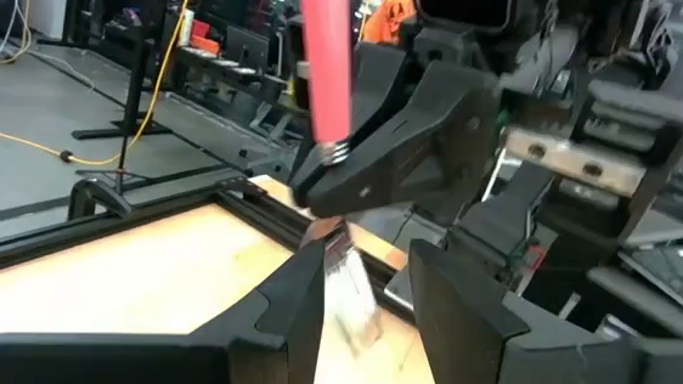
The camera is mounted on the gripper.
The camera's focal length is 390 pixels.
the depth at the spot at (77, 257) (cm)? 38.3 centimetres.
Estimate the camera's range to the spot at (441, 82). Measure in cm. 15.3 centimetres.
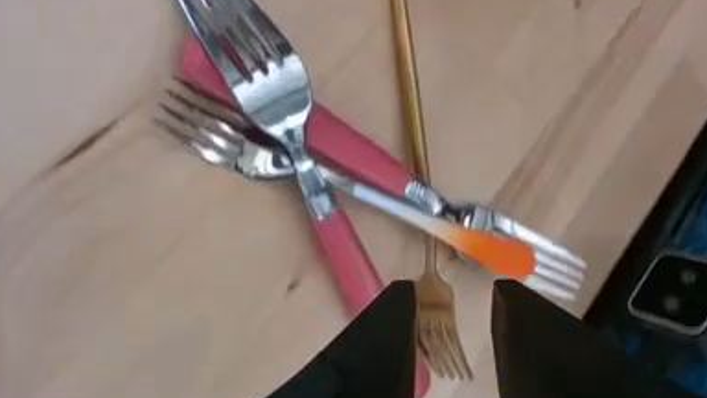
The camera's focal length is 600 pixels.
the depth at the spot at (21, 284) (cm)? 19.8 centimetres.
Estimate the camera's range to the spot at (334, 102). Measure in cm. 24.0 centimetres.
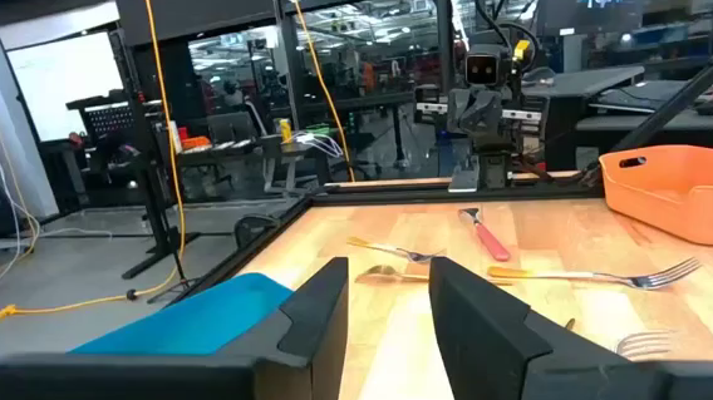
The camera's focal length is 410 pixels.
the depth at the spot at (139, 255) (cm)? 308.0 centimetres.
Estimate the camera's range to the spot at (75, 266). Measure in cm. 302.3 centimetres.
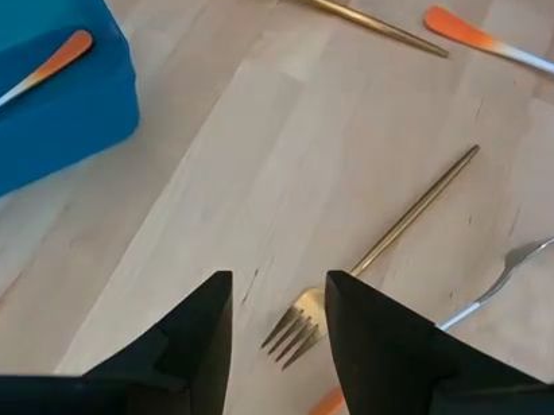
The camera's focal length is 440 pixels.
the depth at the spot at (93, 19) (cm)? 28.5 centimetres.
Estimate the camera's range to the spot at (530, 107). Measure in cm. 30.2 centimetres.
